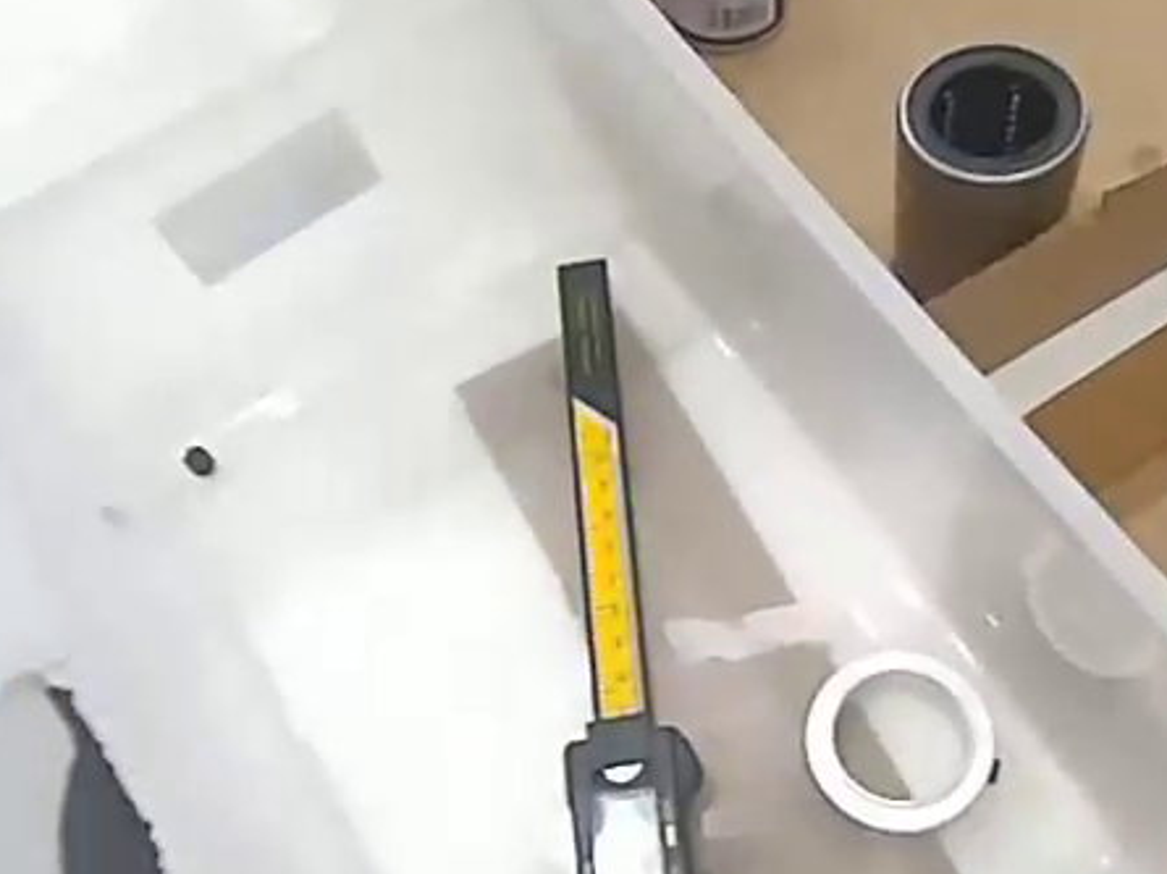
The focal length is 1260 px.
Query: Does nudging the caliper toward the right edge of the picture mean closing in on the black cylinder @ (x=982, y=153) sideways?
Result: Yes.
Query: In a horizontally flipped copy of this photo, which side of the caliper would the black cylinder @ (x=982, y=153) be on: right or left?
Result: Left.
